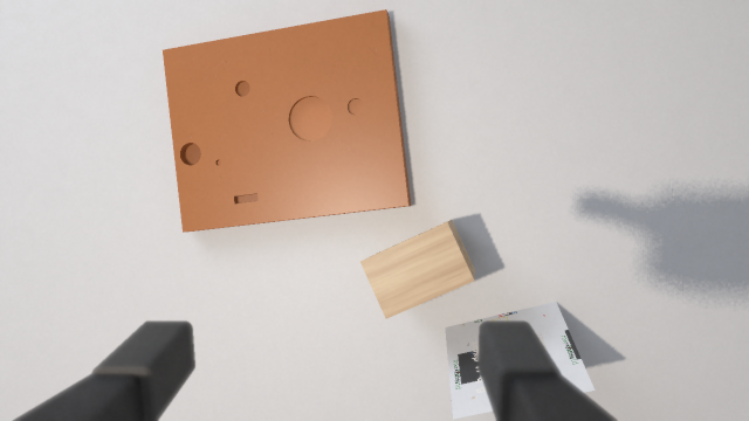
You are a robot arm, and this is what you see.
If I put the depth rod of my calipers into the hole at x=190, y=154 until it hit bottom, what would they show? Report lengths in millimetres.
9
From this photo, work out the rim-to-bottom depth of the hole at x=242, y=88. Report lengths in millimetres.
5
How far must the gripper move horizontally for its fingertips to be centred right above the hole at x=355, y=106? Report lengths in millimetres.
124
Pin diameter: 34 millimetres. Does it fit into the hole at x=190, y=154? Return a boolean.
false
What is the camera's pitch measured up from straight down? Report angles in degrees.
10
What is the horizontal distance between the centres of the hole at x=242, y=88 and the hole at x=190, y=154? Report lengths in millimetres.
70
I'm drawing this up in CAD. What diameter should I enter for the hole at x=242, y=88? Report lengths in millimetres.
13
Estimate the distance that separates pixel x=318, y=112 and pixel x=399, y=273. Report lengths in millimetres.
152
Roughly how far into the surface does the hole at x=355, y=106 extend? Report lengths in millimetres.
3
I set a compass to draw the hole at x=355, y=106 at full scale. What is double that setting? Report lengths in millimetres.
13
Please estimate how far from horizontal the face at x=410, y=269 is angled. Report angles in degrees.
0
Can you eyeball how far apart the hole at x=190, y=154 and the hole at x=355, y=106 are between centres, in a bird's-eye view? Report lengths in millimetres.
145
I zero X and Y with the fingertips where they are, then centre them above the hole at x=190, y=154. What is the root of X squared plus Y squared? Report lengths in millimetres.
219
